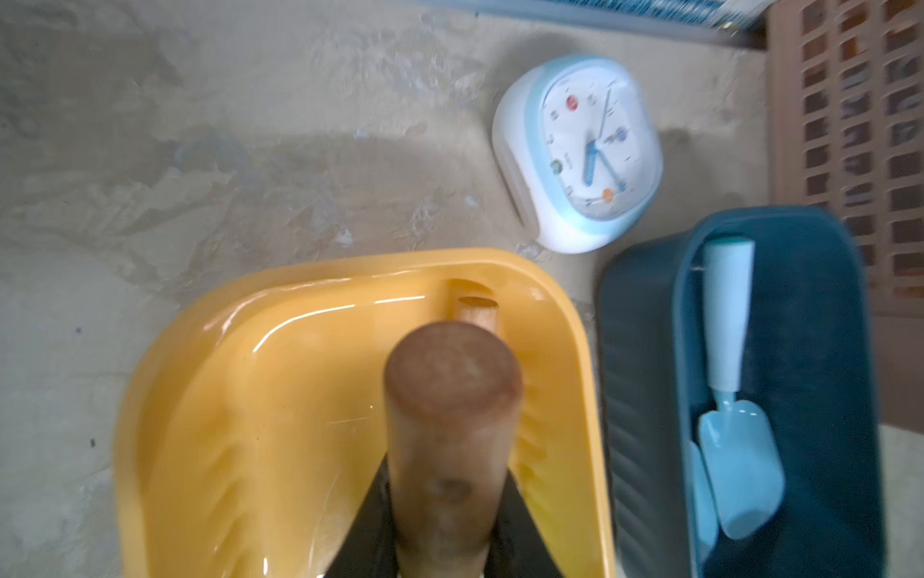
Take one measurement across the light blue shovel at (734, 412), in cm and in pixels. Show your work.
Actual span ~ 19.8 cm
Endpoints: (713, 240), (750, 533)
Span in the image = sqrt((750 - 713)**2 + (533 - 240)**2) = 295 px
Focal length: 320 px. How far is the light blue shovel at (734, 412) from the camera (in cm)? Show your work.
Depth = focal length * actual span / span in the image = 320 * 19.8 / 295 = 21.5 cm
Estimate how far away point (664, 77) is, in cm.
23.3
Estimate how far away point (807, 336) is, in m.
0.221
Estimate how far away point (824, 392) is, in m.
0.217
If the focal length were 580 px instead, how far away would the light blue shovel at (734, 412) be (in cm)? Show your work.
Depth = focal length * actual span / span in the image = 580 * 19.8 / 295 = 38.9 cm
